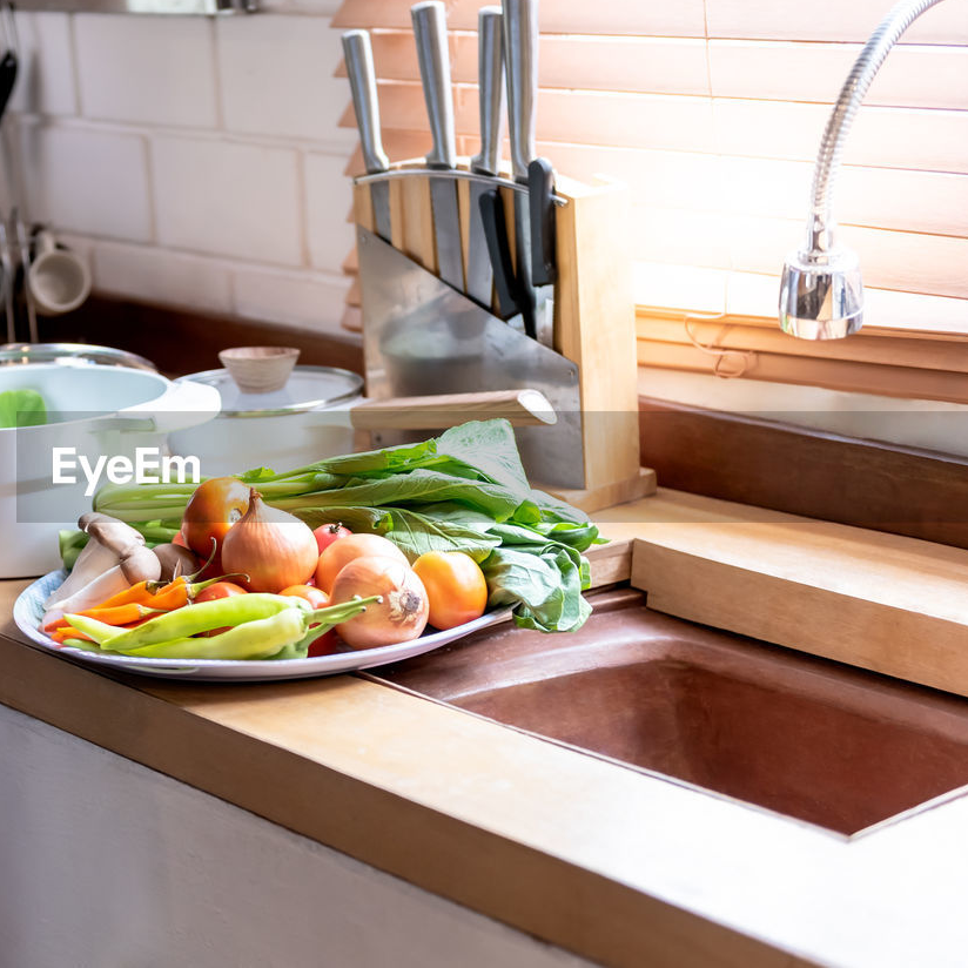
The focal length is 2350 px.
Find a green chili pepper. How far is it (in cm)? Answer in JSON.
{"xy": [242, 633], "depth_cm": 128.8}
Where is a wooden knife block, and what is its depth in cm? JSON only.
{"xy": [576, 318], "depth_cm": 150.5}
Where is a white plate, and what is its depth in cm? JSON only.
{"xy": [220, 666], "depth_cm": 129.1}
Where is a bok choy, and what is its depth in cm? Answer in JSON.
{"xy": [423, 516], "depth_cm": 139.6}
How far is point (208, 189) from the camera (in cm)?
197.2
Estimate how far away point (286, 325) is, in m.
1.920
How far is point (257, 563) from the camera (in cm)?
135.0
